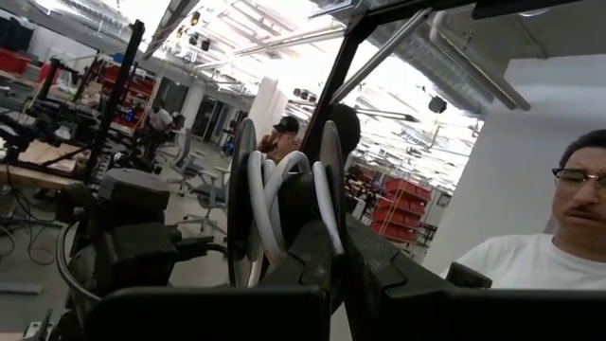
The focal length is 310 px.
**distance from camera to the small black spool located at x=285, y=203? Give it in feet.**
0.4 ft

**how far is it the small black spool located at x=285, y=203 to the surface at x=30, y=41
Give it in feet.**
18.4 ft

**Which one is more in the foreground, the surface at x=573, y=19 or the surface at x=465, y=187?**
the surface at x=573, y=19

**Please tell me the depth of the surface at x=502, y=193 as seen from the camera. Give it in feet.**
9.0 ft

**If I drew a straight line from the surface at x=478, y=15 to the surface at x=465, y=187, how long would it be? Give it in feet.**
9.7 ft

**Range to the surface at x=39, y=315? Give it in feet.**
6.1 ft

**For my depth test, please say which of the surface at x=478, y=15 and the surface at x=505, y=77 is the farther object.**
the surface at x=505, y=77

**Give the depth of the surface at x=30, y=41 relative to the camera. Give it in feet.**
13.1 ft

